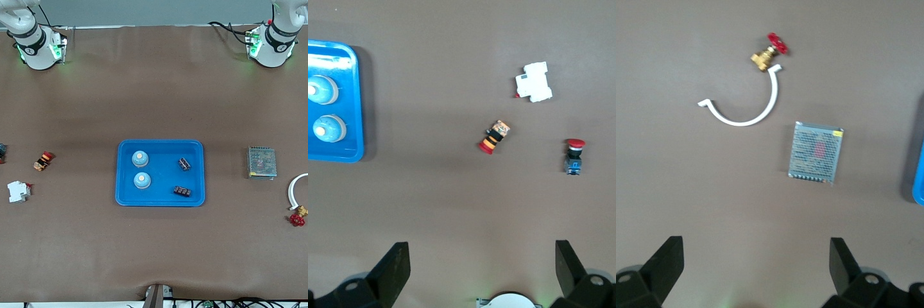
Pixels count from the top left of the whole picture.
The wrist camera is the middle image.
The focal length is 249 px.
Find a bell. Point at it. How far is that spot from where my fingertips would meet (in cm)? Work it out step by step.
Where the fingertips would meet: pixel (482, 245), depth ≈ 16.4 cm
Bell: pixel (321, 89), depth ≈ 53.3 cm
Ahead = object depth − fingertip depth = 53.3 − 16.4 = 36.9 cm
Right of the fingertips ≈ -37.3 cm
Down from the fingertips ≈ -20.2 cm
Distance = √(ahead² + right² + down²) = √(36.9² + (-37.3)² + (-20.2)²) = 56.2 cm
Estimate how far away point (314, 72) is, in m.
0.556
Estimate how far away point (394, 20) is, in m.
0.523
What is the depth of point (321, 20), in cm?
52.8
